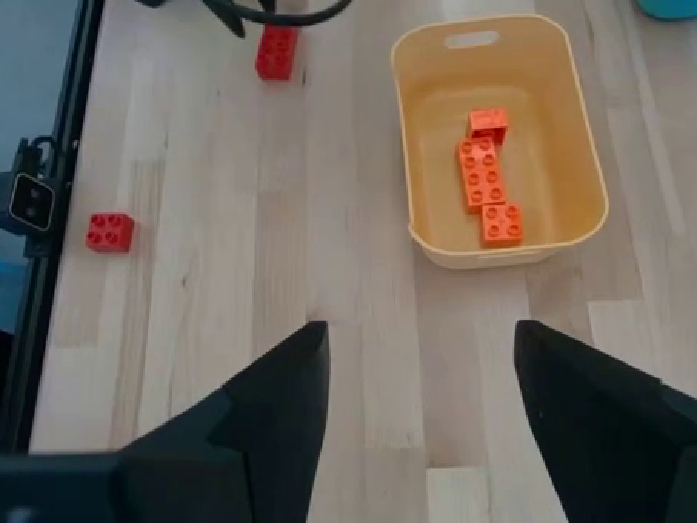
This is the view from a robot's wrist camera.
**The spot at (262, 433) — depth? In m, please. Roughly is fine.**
0.06 metres or so.

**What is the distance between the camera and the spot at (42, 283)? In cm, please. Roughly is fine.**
Looks like 47 centimetres.

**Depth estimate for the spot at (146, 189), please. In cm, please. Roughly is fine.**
It's roughly 50 centimetres from the lens.

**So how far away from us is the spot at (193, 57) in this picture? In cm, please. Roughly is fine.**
The camera is 54 centimetres from the spot at (193, 57).

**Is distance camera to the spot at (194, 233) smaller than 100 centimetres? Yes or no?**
Yes

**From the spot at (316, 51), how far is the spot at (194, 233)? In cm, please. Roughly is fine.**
Somewhere around 23 centimetres.

